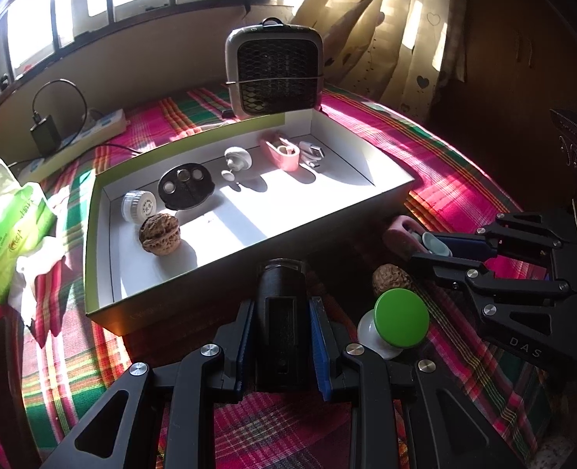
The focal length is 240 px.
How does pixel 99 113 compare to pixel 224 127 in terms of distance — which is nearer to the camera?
pixel 224 127

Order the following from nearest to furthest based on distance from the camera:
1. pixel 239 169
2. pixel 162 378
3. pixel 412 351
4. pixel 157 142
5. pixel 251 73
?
pixel 162 378 < pixel 412 351 < pixel 239 169 < pixel 251 73 < pixel 157 142

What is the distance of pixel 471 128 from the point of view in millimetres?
670

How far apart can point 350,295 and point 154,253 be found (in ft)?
0.44

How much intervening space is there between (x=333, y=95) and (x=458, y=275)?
406mm

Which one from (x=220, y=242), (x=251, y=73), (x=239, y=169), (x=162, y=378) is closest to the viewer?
(x=162, y=378)

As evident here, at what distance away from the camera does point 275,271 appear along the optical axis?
4.70 inches

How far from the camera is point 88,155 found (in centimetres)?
26.1

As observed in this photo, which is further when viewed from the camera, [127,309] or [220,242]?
[220,242]

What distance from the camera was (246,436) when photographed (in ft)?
0.30

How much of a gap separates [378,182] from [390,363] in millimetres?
172

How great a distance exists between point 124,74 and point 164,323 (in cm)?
53.8

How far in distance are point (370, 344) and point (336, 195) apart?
0.13 m

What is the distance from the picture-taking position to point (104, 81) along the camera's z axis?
32.1cm

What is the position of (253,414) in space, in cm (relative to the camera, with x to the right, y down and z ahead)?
(-1.7, 9.4, 9.8)

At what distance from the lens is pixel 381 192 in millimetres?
155

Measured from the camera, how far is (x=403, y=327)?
4.06 inches

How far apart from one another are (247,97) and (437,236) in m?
0.25

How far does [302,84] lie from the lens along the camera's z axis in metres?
0.25

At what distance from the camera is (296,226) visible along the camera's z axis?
0.13m

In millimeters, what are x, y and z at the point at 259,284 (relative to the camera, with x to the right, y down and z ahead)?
(-15, 25, 118)

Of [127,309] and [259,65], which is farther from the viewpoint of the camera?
[259,65]

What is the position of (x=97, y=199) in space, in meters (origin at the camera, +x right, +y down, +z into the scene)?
(-0.163, -0.032, 0.156)
